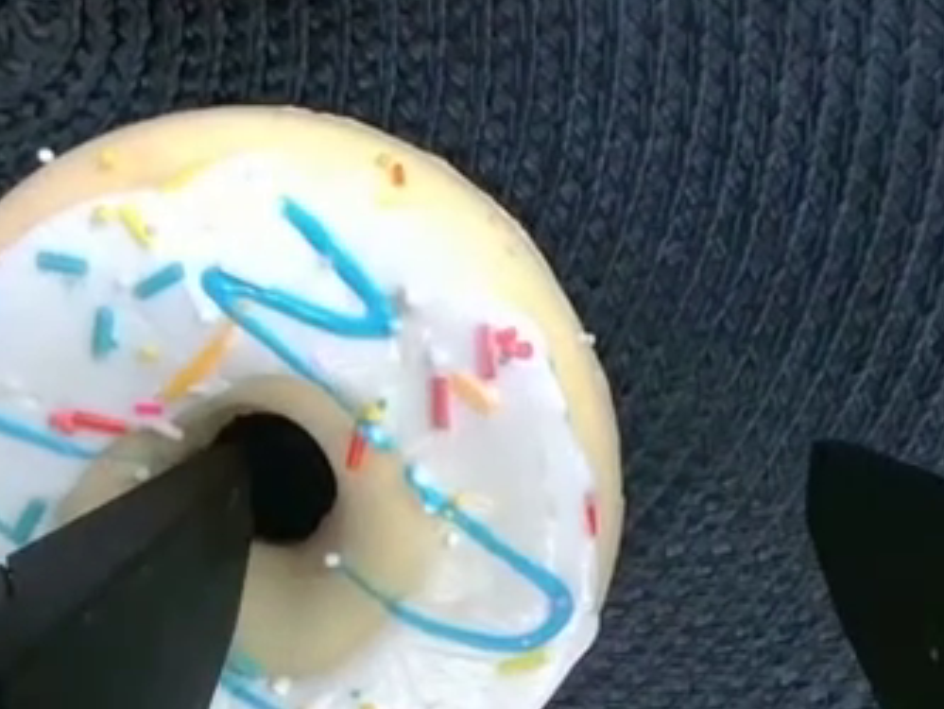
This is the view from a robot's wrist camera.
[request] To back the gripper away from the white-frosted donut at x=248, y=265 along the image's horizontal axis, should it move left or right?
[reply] right
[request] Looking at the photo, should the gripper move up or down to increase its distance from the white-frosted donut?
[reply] down
